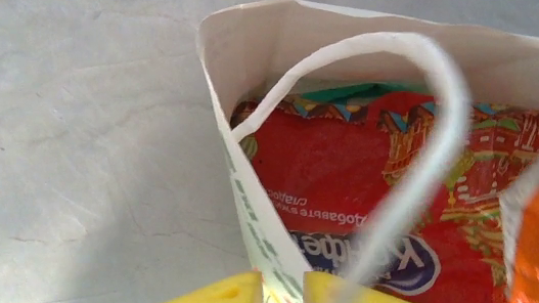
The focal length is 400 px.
- What depth does the camera see the large red foil packet at pixel (325, 160) at?
A: 494 millimetres
B: 238 millimetres
- B: 238 millimetres
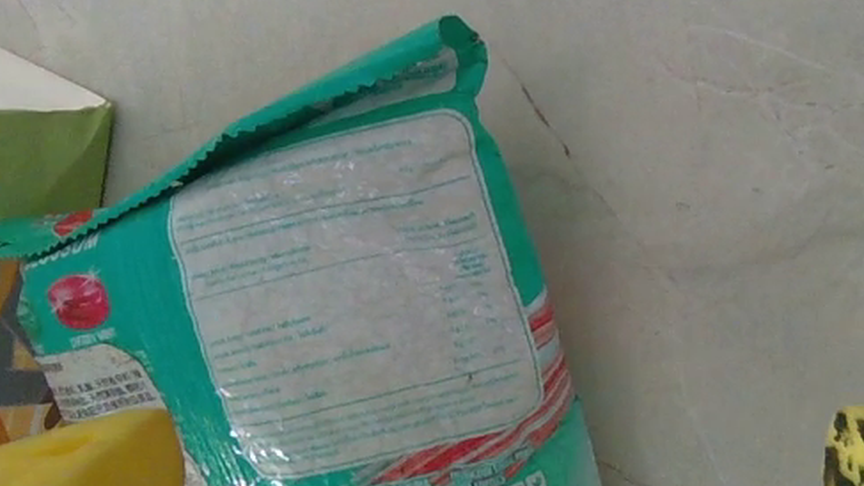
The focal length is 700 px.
- What depth does the camera see the teal packet at?
A: 75 millimetres
B: 48 millimetres
C: 119 millimetres
- C: 119 millimetres
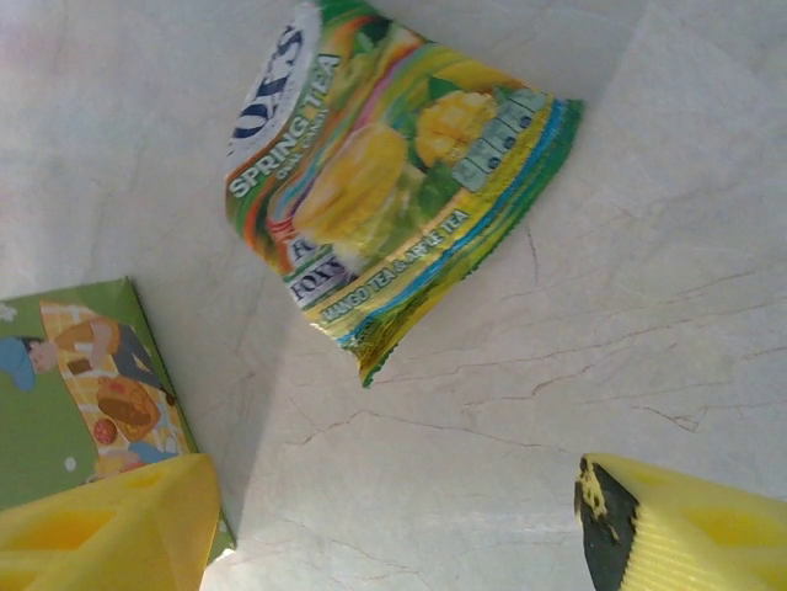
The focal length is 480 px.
- What depth does the camera see the packet at pixel (386, 159) at?
A: 338 millimetres
B: 175 millimetres
- B: 175 millimetres
